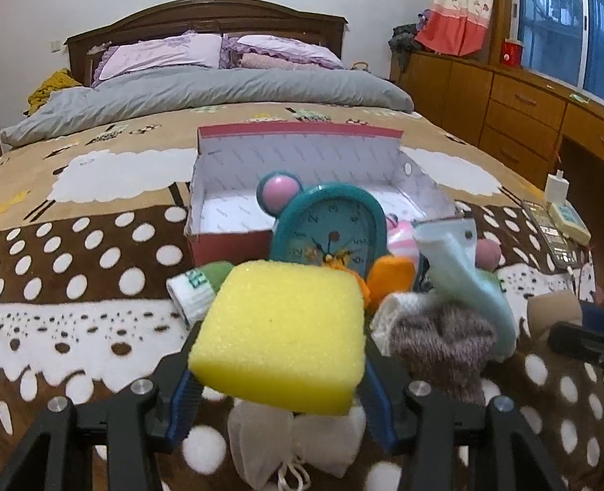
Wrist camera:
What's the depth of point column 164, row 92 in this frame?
approximately 86.4 centimetres
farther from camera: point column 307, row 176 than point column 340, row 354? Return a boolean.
true
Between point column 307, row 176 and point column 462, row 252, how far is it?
approximately 28.2 centimetres
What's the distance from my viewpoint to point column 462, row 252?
approximately 15.3 centimetres
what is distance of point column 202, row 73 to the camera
approximately 100.3 centimetres
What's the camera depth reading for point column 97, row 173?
approximately 43.6 centimetres
